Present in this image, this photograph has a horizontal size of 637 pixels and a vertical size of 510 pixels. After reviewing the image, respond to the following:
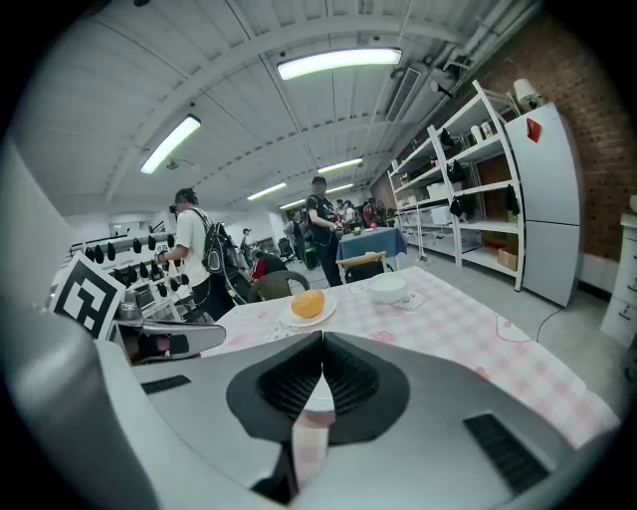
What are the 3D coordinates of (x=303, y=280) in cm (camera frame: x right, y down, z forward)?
(-17.1, 21.4, 138.5)

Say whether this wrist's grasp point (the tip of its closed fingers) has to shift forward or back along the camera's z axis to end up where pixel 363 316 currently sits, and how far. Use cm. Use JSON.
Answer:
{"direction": "forward", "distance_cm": 20.4}

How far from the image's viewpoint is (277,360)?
7.6cm

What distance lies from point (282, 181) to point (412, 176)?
3752 millimetres

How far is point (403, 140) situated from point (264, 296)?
4571mm

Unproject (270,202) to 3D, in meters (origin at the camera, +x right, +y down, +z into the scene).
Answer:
(-1.778, -1.904, 4.894)

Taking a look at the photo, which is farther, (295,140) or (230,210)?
(230,210)

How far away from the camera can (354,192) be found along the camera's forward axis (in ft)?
16.080

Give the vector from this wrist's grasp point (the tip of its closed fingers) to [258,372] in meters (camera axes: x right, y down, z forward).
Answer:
(-0.028, 0.010, -0.039)

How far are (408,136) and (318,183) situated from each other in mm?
3099

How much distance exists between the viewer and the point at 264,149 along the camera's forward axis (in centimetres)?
251.6

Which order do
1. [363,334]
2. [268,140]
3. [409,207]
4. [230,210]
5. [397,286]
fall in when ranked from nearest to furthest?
[363,334], [397,286], [268,140], [409,207], [230,210]

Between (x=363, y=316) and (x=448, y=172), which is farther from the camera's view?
(x=448, y=172)

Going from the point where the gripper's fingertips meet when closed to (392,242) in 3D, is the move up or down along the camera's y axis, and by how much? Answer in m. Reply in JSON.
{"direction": "up", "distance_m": 0.199}

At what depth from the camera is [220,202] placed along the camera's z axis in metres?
4.165

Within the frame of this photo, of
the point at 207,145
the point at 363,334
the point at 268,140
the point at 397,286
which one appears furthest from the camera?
the point at 268,140

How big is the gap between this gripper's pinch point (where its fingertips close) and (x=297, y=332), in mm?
244

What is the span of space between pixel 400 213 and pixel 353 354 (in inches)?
154.21

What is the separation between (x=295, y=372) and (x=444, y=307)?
0.308m

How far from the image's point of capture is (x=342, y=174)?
4.603 metres

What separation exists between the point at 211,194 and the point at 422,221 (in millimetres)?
5147

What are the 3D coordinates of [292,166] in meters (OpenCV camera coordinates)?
(-0.806, -2.495, 3.726)

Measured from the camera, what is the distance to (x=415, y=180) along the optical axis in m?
2.303

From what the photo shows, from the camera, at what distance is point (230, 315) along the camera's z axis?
487 millimetres

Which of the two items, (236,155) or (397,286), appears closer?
(397,286)

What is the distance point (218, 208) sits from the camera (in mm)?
4102

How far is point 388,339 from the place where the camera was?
8.84 inches
